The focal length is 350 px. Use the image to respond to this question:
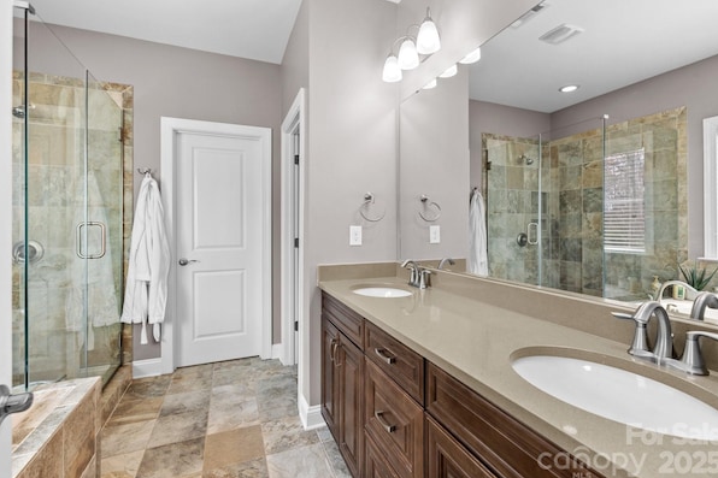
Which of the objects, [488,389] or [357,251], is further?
[357,251]

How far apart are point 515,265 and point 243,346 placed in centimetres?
253

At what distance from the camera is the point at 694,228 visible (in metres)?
0.87

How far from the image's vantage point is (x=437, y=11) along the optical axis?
190 cm

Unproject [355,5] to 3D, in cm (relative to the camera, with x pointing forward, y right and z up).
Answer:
(216, -2, 147)

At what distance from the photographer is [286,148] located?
297cm

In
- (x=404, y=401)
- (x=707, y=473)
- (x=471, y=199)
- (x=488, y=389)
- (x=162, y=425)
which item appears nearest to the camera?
(x=707, y=473)

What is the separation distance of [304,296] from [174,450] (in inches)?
40.6

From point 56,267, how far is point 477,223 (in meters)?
2.29

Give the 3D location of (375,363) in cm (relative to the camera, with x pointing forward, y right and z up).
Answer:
(133, 6, -48)

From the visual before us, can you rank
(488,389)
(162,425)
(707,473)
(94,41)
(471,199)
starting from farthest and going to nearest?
1. (94,41)
2. (162,425)
3. (471,199)
4. (488,389)
5. (707,473)

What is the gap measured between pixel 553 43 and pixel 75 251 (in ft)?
8.98

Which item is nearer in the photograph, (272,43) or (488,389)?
(488,389)

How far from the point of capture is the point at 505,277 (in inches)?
59.1

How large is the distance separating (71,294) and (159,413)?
0.91 metres

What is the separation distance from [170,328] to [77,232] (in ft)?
3.35

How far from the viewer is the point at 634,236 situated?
102cm

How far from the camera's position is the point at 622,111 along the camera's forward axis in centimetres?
102

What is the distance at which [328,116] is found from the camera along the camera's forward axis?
208cm

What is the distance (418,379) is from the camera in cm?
102

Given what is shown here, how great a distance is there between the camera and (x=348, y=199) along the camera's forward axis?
2150 millimetres

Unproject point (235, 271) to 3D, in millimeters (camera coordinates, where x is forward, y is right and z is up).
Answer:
(3089, -1094, -288)
